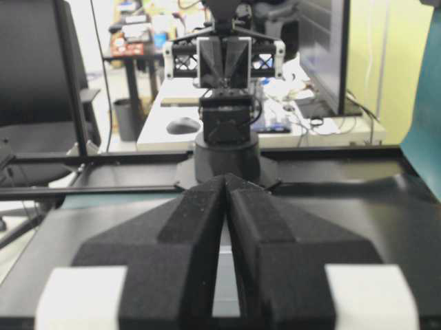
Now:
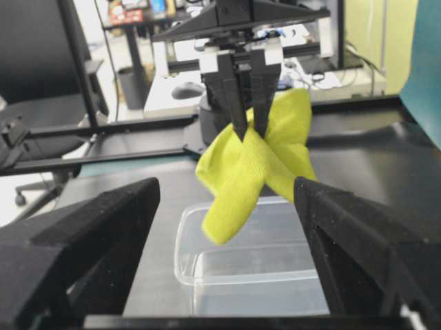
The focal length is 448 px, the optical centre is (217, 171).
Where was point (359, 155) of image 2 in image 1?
[358, 205]
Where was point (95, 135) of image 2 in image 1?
[83, 165]
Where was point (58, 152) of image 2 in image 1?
[43, 180]
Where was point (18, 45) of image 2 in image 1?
[15, 68]
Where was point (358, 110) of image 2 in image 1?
[358, 158]
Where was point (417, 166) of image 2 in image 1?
[419, 221]
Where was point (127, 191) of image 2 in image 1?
on the gripper
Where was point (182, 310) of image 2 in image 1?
out of view
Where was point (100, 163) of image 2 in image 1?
[85, 195]
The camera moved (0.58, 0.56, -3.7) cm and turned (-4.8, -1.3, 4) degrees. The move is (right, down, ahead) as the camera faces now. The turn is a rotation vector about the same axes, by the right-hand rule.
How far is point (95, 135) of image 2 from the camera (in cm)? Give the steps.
Match in image 1: (83, 165)
Lens distortion: small
Corrected for the turn = (83, 165) rotated by (4.8, 1.3, -4) degrees = (92, 137)
Disparity in x = 92 − 95 = -3 px, too small to triangulate
Estimated depth ≈ 88.2 cm
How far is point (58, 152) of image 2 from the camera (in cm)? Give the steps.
Match in image 1: (43, 180)
Lens distortion: small
Corrected for the turn = (43, 180) rotated by (4.8, 1.3, -4) degrees = (54, 154)
Disparity in x = 54 − 58 = -4 px, too small to triangulate
Estimated depth ≈ 126.7 cm
